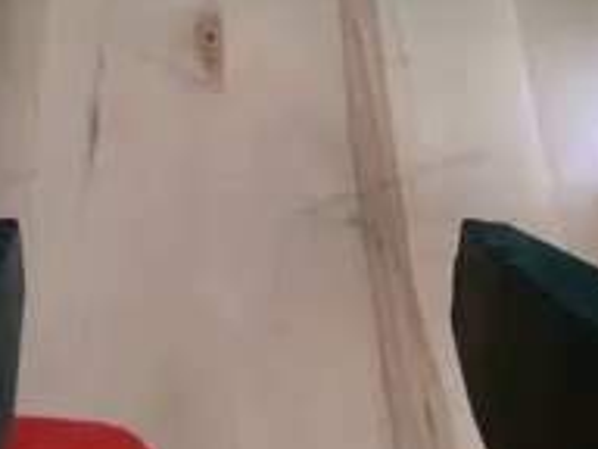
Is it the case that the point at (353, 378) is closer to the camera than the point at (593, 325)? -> No
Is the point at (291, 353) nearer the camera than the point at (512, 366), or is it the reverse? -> The point at (512, 366)
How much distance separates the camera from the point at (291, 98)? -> Approximately 0.25 metres
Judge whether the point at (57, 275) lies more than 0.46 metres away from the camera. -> No
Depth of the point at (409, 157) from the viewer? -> Approximately 0.26 metres
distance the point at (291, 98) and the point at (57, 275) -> Approximately 0.08 metres
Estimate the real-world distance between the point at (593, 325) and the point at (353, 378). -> Approximately 0.14 metres
